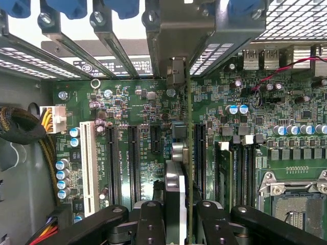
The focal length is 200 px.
### How far does the camera sit from the motherboard @ 138,107? Answer in meters.
approx. 0.187 metres

### Which one's further back, point 197,18 or point 235,121?
point 235,121

### i need the depth for point 39,228
Answer in meters.
approx. 0.169 metres

